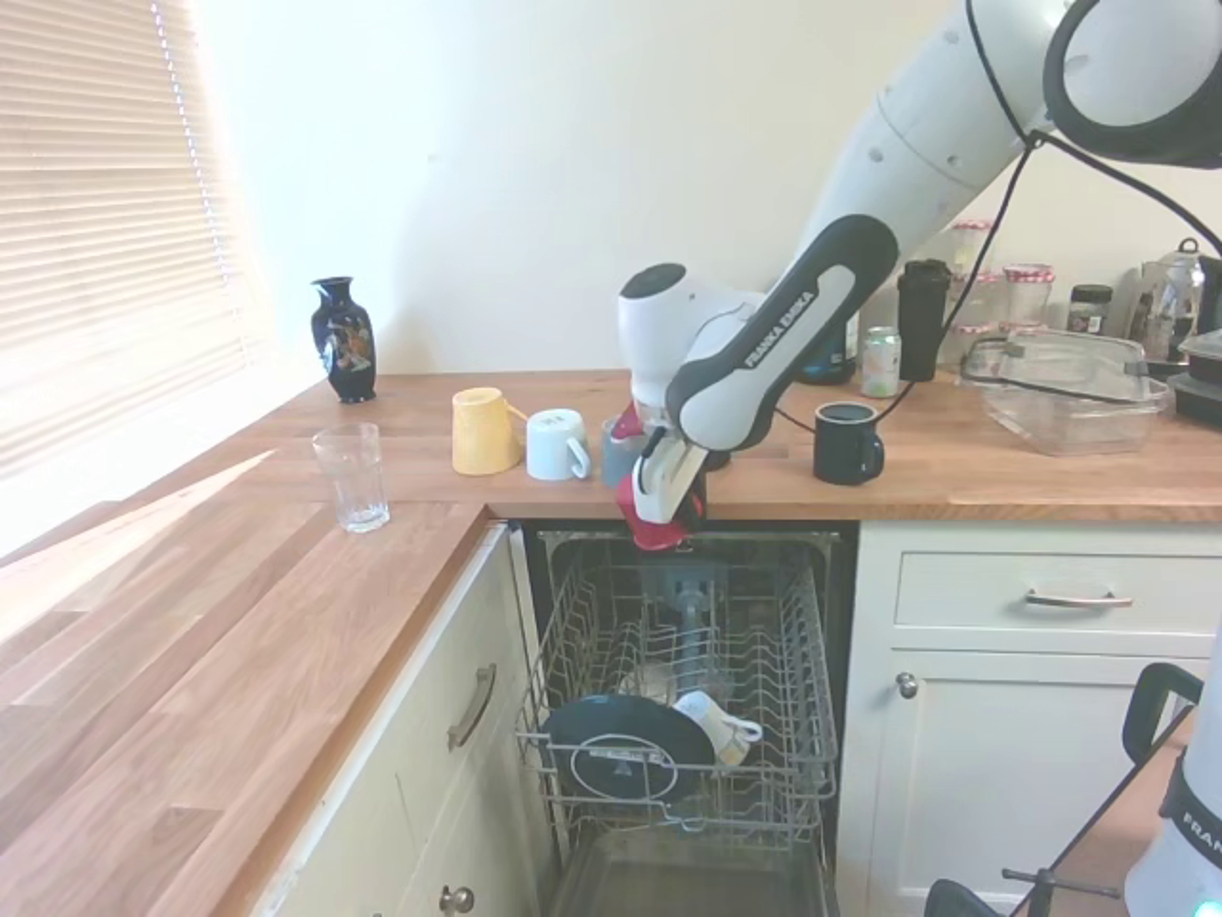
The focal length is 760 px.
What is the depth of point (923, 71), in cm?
53.3
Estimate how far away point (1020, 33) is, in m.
0.488
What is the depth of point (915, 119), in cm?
53.9
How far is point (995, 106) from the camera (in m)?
0.511
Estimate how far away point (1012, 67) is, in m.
0.497
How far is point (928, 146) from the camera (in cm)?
54.0
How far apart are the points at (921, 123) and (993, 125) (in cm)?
4.7
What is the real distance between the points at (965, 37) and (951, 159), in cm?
7.6
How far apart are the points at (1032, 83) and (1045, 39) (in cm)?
2.5
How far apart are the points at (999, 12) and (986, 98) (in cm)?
5.1
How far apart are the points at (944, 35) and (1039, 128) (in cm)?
9.2
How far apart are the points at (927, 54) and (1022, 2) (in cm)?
6.3
